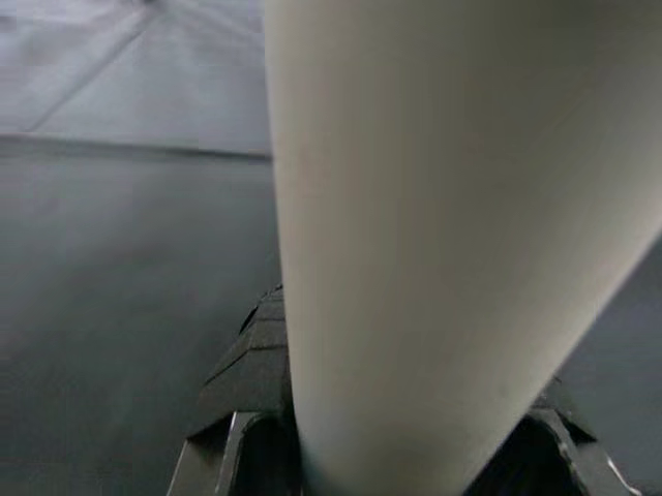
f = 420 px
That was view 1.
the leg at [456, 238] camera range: 5.5 cm.
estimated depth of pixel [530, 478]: 6.1 cm.
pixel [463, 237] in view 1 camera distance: 5.4 cm.
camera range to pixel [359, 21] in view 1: 5.2 cm.
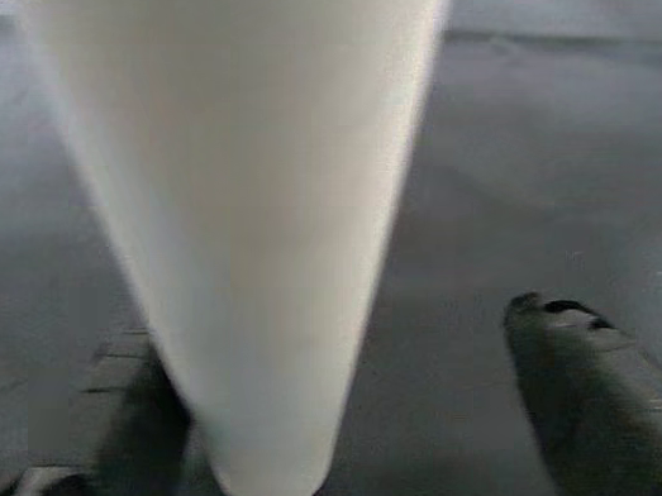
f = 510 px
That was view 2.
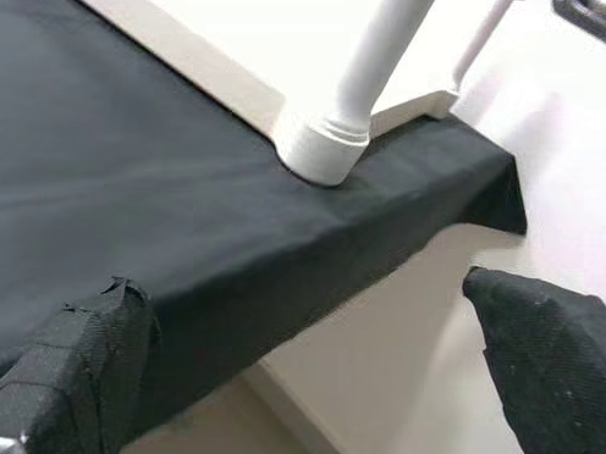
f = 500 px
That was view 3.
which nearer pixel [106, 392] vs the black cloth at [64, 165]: Pixel [106, 392].
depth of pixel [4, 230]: 17.2 cm.
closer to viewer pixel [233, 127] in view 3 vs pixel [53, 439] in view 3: Pixel [53, 439] in view 3.
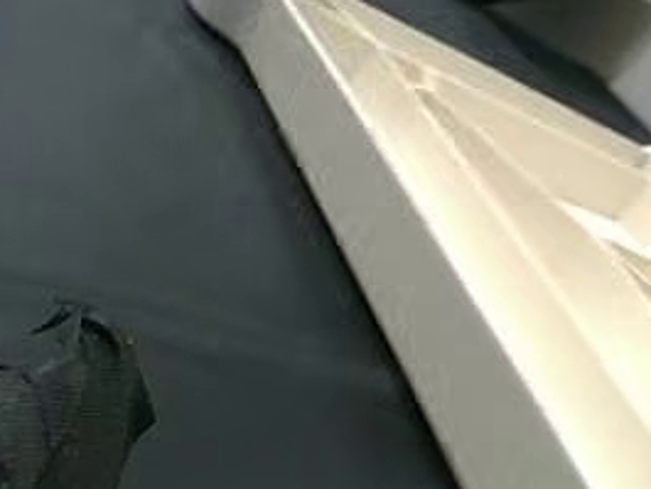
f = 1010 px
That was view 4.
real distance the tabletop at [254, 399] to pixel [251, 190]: 10.6 cm.
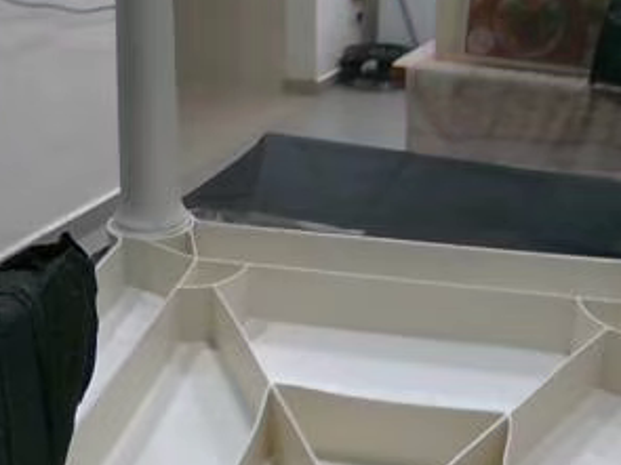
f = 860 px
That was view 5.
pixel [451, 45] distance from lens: 111.3 cm.
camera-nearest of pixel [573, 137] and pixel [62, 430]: Pixel [62, 430].
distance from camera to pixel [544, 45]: 105.9 cm.
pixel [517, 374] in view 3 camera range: 8.7 cm.
